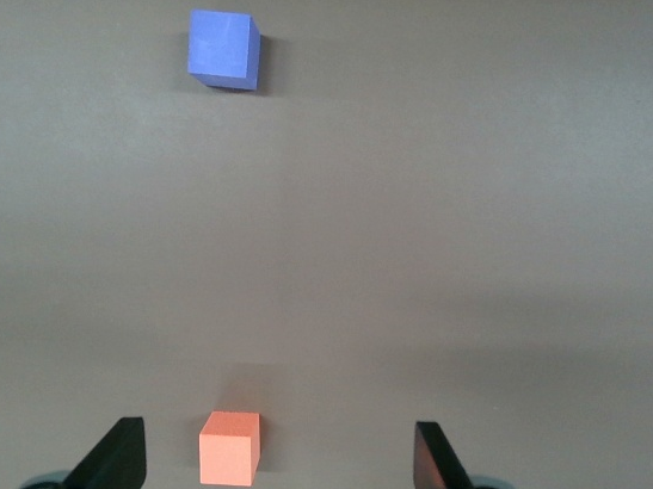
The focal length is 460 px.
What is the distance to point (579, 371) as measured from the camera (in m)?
0.56

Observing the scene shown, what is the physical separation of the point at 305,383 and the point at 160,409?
0.19 meters

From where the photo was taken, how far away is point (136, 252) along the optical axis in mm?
549

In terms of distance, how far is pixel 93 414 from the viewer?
57.8cm

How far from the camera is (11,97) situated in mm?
527

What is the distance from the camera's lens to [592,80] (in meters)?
0.52

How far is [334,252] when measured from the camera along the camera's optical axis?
545 mm

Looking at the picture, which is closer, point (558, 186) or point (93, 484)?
point (93, 484)

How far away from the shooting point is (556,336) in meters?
0.55

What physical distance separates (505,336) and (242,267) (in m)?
0.33

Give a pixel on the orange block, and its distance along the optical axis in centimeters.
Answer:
(229, 446), 52.0 centimeters

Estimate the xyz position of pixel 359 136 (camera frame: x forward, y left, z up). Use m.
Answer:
(0.528, -0.037, 0.122)

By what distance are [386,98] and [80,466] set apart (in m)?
0.48

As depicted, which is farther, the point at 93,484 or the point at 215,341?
the point at 215,341

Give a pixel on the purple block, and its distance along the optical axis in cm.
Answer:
(222, 48), 45.7 cm

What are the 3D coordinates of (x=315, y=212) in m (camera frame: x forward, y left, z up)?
(0.539, 0.013, 0.036)

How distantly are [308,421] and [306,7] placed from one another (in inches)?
19.17

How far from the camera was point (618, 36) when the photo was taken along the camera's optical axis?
1.675ft
